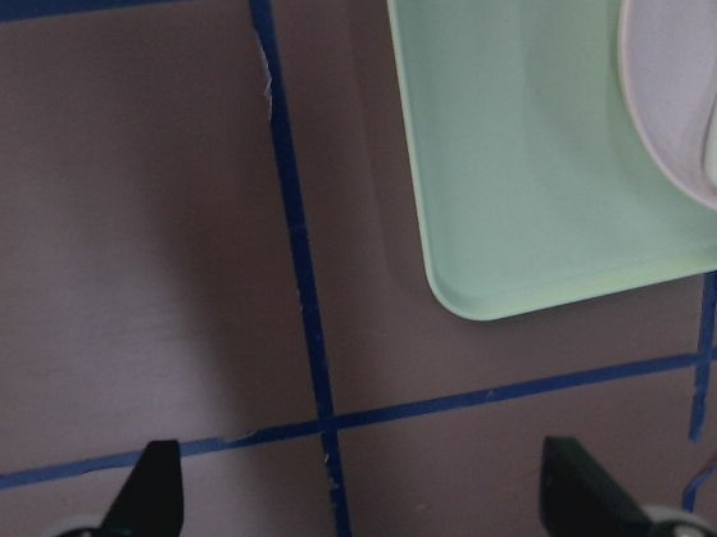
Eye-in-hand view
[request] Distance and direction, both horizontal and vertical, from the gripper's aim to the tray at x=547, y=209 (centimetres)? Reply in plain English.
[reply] Before approaching the tray at x=547, y=209, the arm must first move 10.8 cm to the right and 5.4 cm up.
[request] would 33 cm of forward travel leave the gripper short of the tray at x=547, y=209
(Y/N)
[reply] N
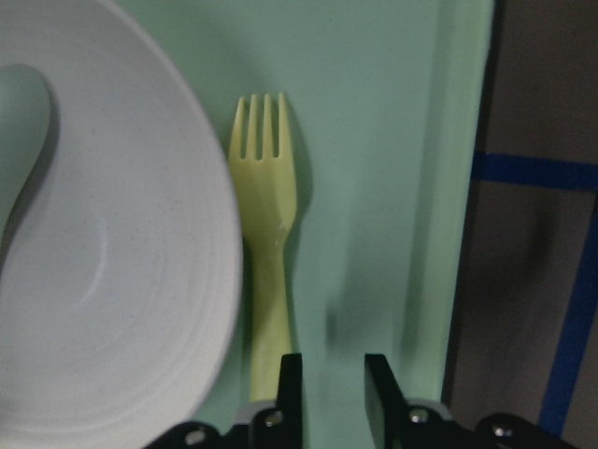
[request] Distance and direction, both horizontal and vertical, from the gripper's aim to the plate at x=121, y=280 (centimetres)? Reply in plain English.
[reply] Before approaching the plate at x=121, y=280, the arm must first move 8.7 cm to the left and 3.3 cm up.
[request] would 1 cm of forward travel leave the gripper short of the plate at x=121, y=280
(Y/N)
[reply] Y
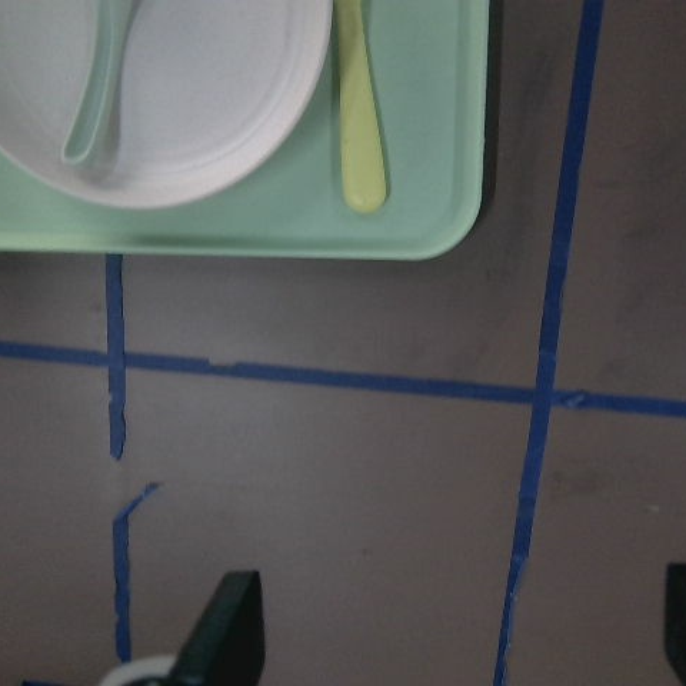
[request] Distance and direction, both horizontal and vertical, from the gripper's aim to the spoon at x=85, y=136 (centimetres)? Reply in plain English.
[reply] Before approaching the spoon at x=85, y=136, the arm must first move 18.6 cm to the left and 14.8 cm up.
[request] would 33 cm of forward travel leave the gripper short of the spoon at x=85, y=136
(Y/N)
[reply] N
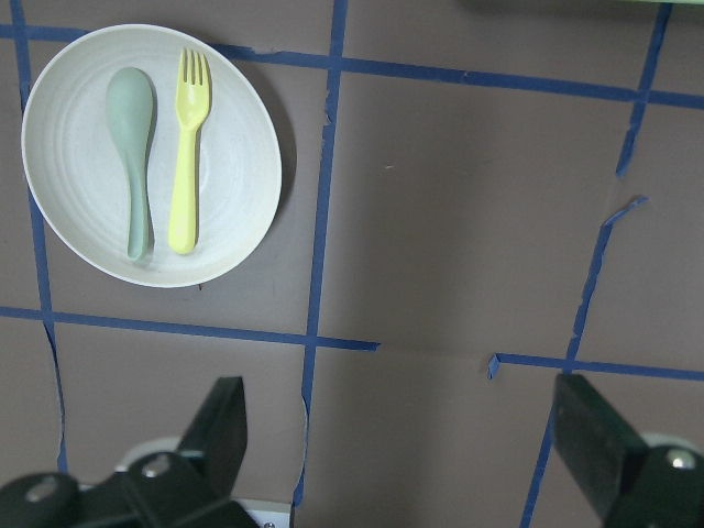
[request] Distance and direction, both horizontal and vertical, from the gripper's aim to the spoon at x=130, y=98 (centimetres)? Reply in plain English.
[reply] Before approaching the spoon at x=130, y=98, the arm must first move 19.7 cm to the left and 11.3 cm up.
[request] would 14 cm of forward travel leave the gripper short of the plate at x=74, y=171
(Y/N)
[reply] Y
